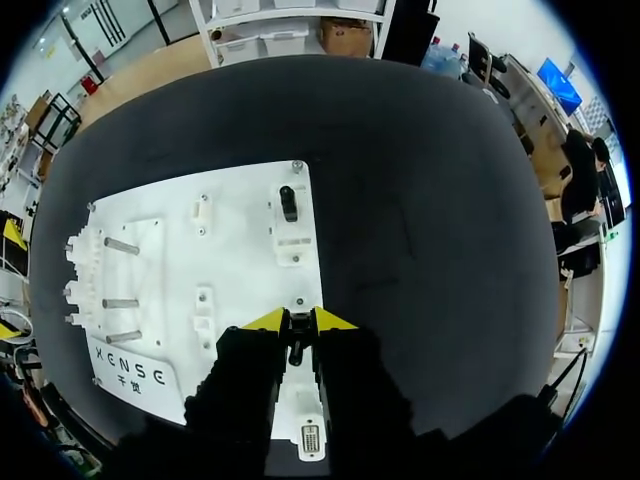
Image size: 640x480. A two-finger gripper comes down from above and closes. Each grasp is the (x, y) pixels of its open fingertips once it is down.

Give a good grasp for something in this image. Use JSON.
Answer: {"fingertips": [[258, 219], [328, 217]]}

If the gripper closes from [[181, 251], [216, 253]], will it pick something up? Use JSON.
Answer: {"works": false, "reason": "misses"}

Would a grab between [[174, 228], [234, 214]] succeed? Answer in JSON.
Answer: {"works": true}

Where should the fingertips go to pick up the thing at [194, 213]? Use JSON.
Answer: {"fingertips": [[187, 212], [221, 211]]}

